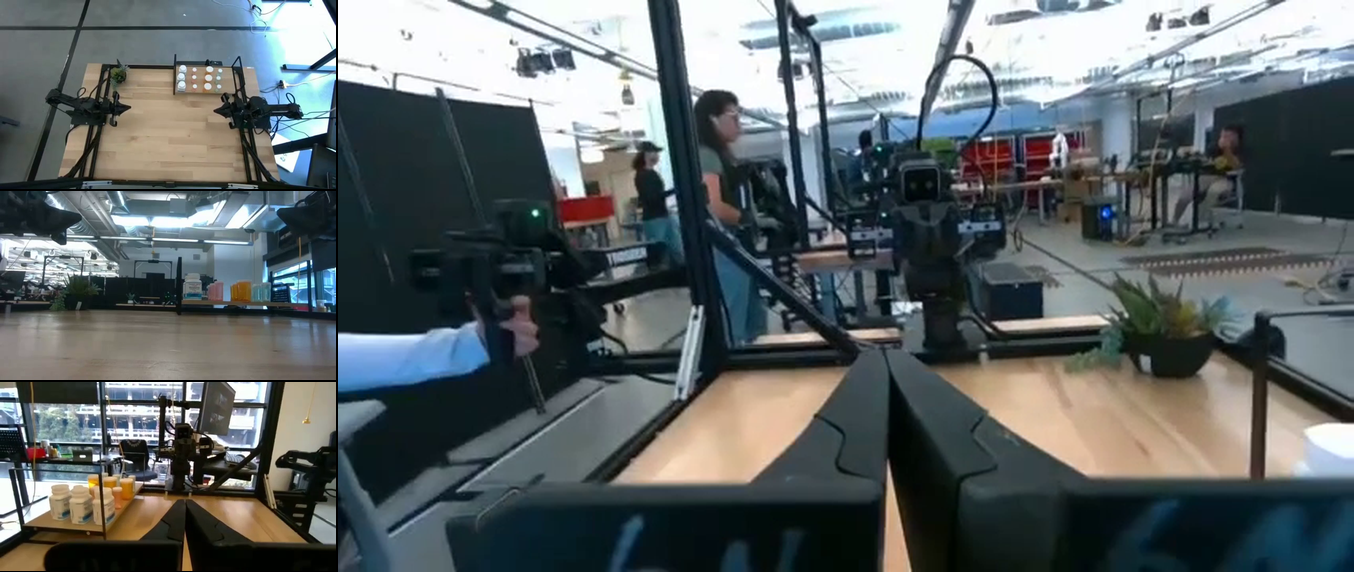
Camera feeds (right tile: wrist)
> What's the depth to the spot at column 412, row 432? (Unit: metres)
2.302 metres
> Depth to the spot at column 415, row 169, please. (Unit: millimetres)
2405 millimetres
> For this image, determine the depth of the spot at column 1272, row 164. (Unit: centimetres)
461.5 centimetres
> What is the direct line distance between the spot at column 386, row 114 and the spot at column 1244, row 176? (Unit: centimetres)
655.3 centimetres
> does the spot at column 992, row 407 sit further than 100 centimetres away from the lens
no
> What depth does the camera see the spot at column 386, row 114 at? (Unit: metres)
2.297 metres
